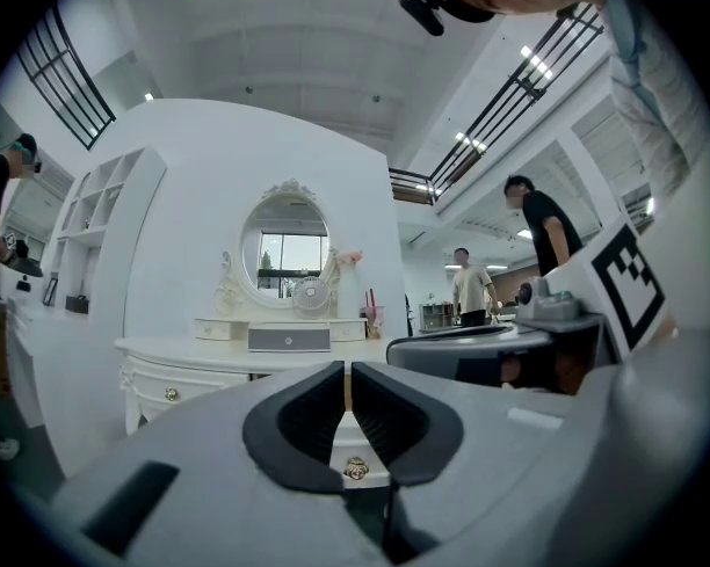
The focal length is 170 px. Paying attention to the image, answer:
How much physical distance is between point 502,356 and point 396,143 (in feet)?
17.276

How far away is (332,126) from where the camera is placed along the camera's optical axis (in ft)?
11.510

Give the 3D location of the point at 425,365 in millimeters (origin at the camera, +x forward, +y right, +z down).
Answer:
(102, 45, 52)

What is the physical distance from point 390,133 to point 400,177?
1770mm

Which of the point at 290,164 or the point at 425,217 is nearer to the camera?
the point at 290,164

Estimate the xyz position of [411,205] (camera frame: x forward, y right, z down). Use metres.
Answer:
(2.936, 1.025, -1.405)

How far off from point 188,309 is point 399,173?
385.4 cm

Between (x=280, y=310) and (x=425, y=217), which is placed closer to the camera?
(x=280, y=310)

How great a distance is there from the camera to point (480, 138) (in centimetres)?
200.0

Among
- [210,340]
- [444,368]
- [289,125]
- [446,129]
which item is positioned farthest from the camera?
[446,129]

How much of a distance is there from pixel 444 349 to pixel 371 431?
6.5cm

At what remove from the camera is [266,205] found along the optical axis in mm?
843

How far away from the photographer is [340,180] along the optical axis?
0.964 metres

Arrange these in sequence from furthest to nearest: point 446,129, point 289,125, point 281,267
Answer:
point 446,129
point 289,125
point 281,267

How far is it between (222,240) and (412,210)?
2.979 meters

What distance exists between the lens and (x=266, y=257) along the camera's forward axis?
0.831 m

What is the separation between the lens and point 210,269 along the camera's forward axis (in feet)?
2.325

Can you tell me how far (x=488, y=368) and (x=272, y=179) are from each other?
1.150 meters

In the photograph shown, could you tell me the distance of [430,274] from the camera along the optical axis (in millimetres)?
4010

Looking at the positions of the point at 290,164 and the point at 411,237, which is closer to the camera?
the point at 290,164

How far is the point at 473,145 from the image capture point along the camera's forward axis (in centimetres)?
209.6

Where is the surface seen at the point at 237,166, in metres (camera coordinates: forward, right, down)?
(0.825, -0.723, -0.722)

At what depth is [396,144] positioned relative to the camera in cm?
373.5
